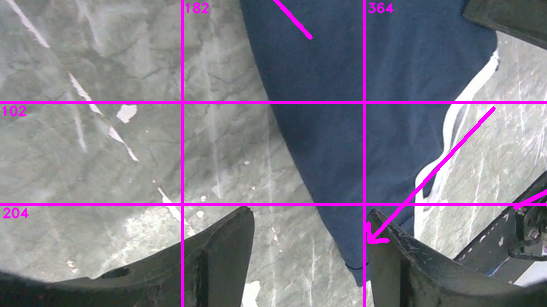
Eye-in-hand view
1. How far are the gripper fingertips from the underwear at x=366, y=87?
around 3.3 inches
